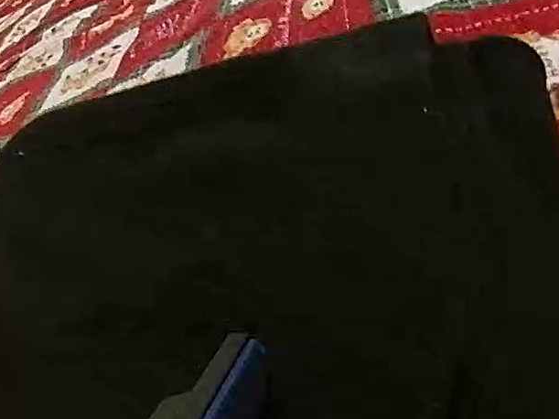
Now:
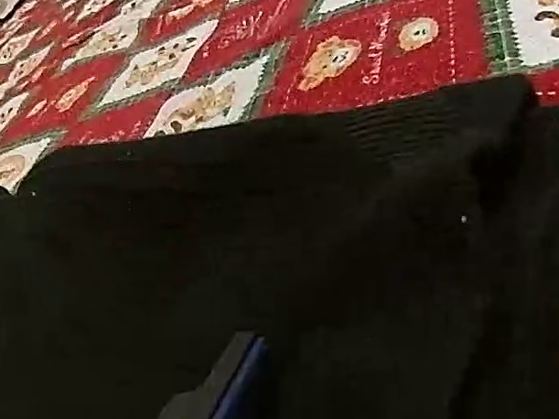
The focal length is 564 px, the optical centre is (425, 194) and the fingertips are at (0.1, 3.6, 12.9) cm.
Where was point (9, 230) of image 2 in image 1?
out of view
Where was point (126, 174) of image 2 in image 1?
[102, 121]
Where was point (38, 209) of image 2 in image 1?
[9, 185]
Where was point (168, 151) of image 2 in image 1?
[135, 99]
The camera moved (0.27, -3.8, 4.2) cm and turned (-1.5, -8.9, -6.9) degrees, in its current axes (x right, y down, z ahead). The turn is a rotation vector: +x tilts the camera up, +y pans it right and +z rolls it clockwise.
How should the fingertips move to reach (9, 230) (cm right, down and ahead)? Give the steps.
Same point in image 1: out of view, so can't triangulate
Depth ≈ 15.1 cm
Right of the camera ≈ -14.0 cm
Down from the camera ≈ 1.2 cm
From the fingertips = (right, down, depth) - fingertips = (-14.0, 1.2, 15.1) - (0.1, 3.6, 12.9) = (-14.1, -2.4, 2.2) cm
Between the fingers? no
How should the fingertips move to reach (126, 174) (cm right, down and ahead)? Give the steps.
Same point in image 1: (102, 121)
Lens distortion: too large to triangulate
Depth ≈ 14.5 cm
Right of the camera ≈ -8.6 cm
Down from the camera ≈ -0.6 cm
From the fingertips = (right, down, depth) - fingertips = (-8.6, -0.6, 14.5) - (0.1, 3.6, 12.9) = (-8.7, -4.2, 1.6) cm
Between the fingers? no
